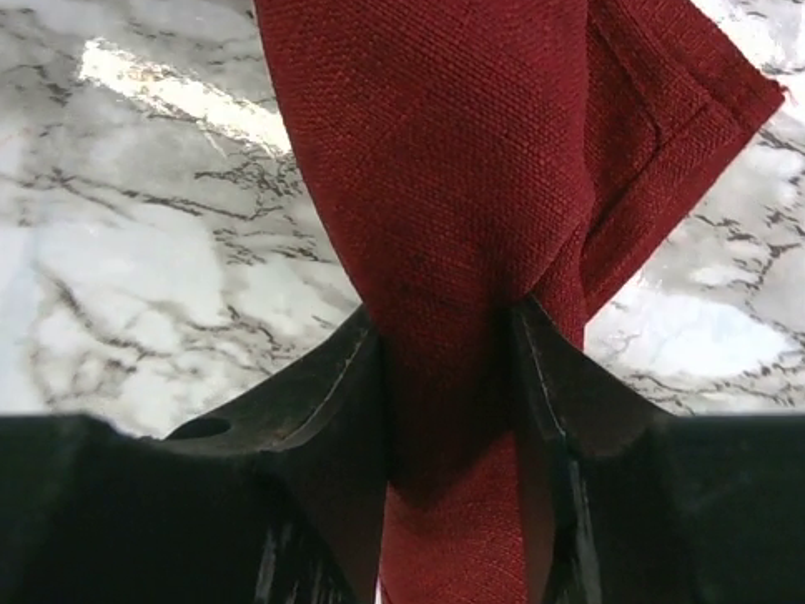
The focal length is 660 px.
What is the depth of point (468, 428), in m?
0.14
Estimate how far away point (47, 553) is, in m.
0.03
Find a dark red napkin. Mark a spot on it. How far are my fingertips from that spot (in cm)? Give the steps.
Where the fingertips would meet: at (453, 304), depth ≈ 14.9 cm
Dark red napkin: at (511, 105), depth ≈ 11.9 cm
Forward = object depth - fingertip depth = 11.9 - 14.9 = -3.0 cm
Right of the fingertips ≈ 1.2 cm
Down from the fingertips ≈ -4.0 cm
Straight-line distance = √(forward² + right² + down²) = √((-3.0)² + 1.2² + (-4.0)²) = 5.1 cm
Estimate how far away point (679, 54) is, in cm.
13.5
